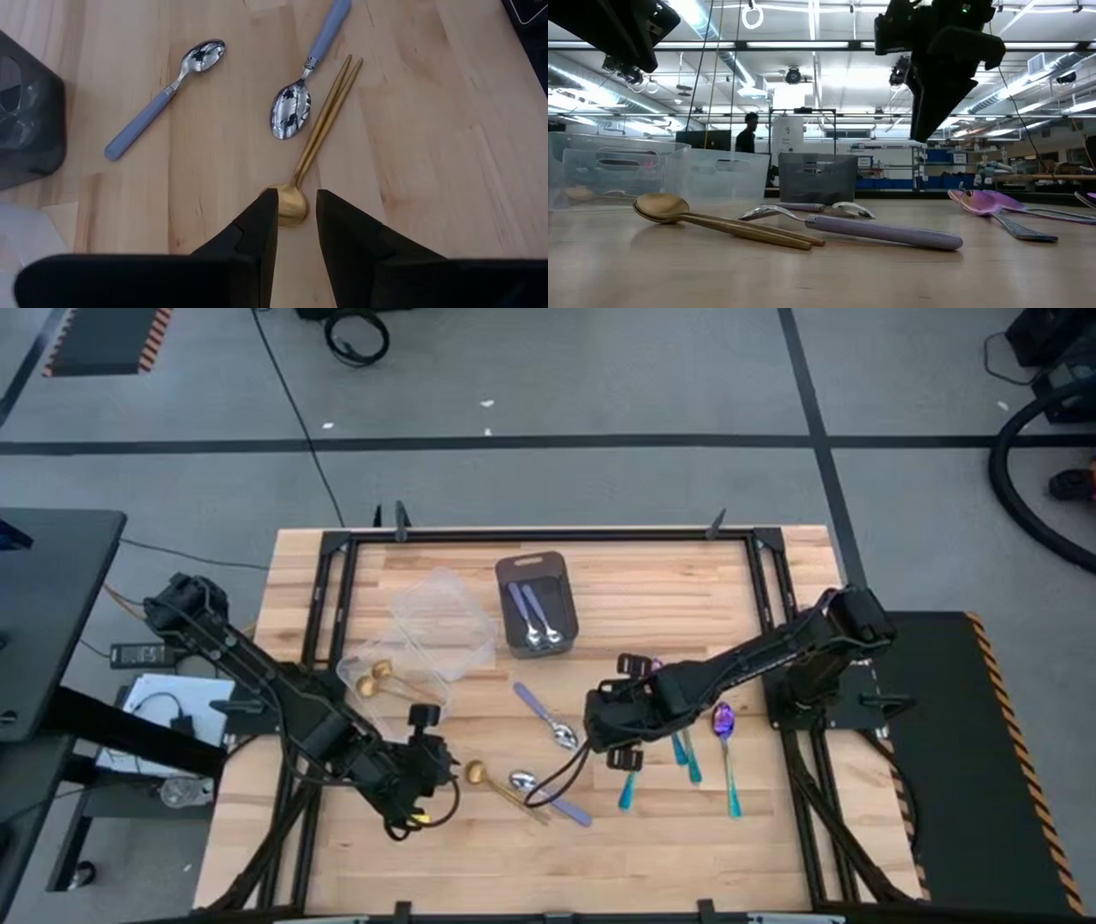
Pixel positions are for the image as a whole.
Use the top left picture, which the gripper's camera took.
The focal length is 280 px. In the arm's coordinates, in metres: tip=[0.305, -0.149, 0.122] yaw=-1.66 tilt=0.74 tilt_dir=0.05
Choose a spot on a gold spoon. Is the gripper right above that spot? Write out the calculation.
Gold spoon: pixel (319, 140)
Going straight down, the gripper lands at: (308, 238)
Error right in the picture ≈ 0.013 m
Error up in the picture ≈ 0.081 m
Picture right, in the arm's axes = (cos(yaw), sin(yaw)) = (cos(-1.66), sin(-1.66)) = (-0.089, -0.996)
Picture up, in the arm's axes = (-sin(yaw), cos(yaw)) = (0.996, -0.089)
Move = error right × picture right + error up × picture up = 0.013 × (-0.089, -0.996) + 0.081 × (0.996, -0.089) = (0.080, -0.020) m
New position = tip + move = (0.305, -0.149) + (0.080, -0.020) = (0.385, -0.169) m
Length of the move = √(0.080² + (-0.020)²) = 0.082 m
Lined up (within 0.02 m)? 0.082 ≥ 0.02, so no
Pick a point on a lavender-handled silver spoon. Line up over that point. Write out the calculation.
Lavender-handled silver spoon: pixel (306, 73)
Going straight down, the gripper lands at: (308, 238)
Error right in the picture ≈ 0.005 m
Error up in the picture ≈ 0.151 m
Picture right, in the arm's axes = (cos(yaw), sin(yaw)) = (cos(-1.66), sin(-1.66)) = (-0.089, -0.996)
Picture up, in the arm's axes = (-sin(yaw), cos(yaw)) = (0.996, -0.089)
Move = error right × picture right + error up × picture up = 0.005 × (-0.089, -0.996) + 0.151 × (0.996, -0.089) = (0.150, -0.018) m
New position = tip + move = (0.305, -0.149) + (0.150, -0.018) = (0.455, -0.167) m
Length of the move = √(0.150² + (-0.018)²) = 0.151 m
Already lined up (within 0.02 m)? 0.151 ≥ 0.02, so no
